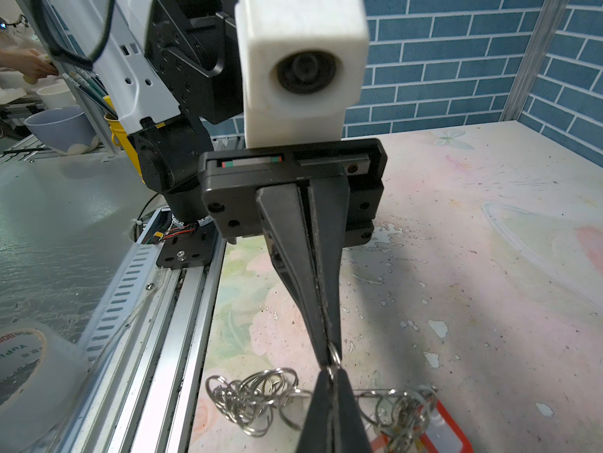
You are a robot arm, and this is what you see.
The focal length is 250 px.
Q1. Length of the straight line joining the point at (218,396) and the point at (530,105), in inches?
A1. 35.2 inches

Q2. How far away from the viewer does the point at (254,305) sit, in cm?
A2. 30.9 centimetres

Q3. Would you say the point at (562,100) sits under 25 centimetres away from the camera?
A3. no

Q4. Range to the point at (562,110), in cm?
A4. 53.7 centimetres

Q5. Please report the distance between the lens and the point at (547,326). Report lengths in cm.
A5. 24.3 centimetres

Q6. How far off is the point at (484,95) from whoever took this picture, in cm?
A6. 64.3 centimetres

